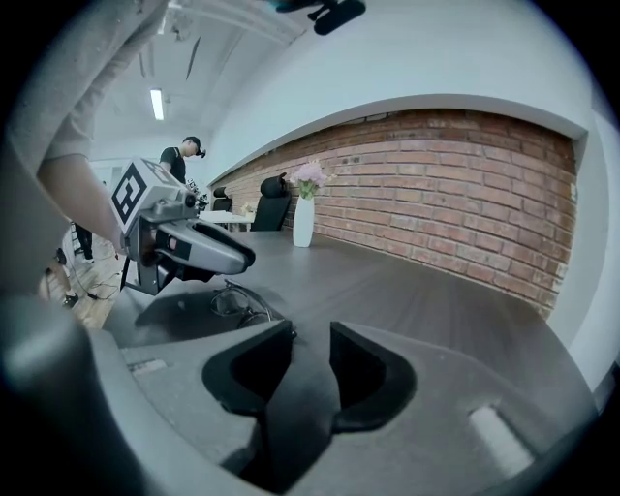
<question>How far away does point (282, 240) sit from the point where this was shot?</question>
<answer>I'd say 64.6 centimetres.</answer>
<question>How far away does point (328, 324) sit from the point where this was shot?</question>
<answer>I'd say 18.0 centimetres.</answer>
<question>How far away does point (240, 153) sit from the point where this was shot?</question>
<answer>I'd say 151.0 centimetres.</answer>
